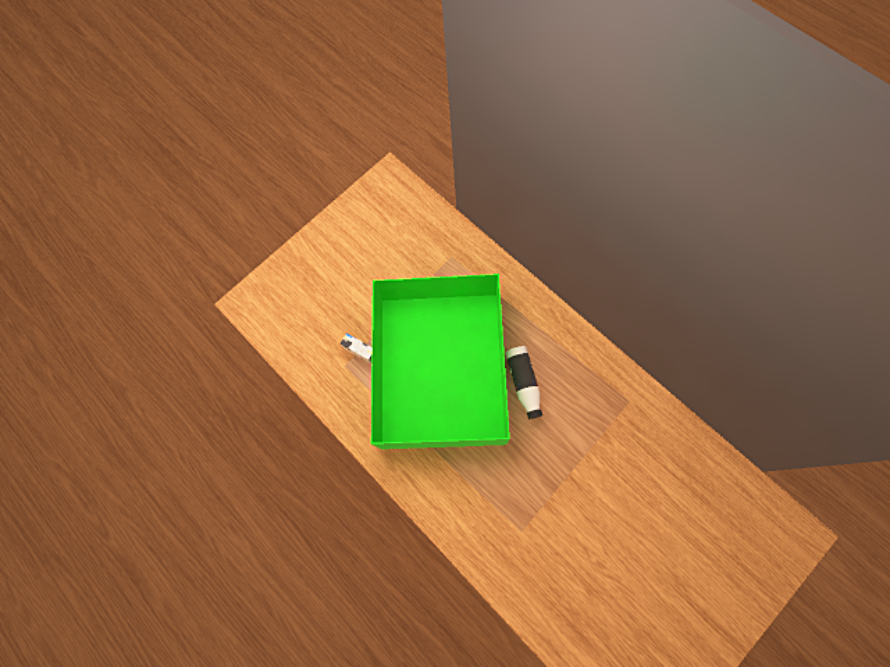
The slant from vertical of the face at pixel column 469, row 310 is 90°.
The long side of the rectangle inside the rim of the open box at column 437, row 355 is 12.7 inches.
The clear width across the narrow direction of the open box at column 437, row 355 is 9.9 inches.
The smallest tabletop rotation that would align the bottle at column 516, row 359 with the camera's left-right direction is 76°.
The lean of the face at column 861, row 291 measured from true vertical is 0°.
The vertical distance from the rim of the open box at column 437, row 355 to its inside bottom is 4.4 inches.
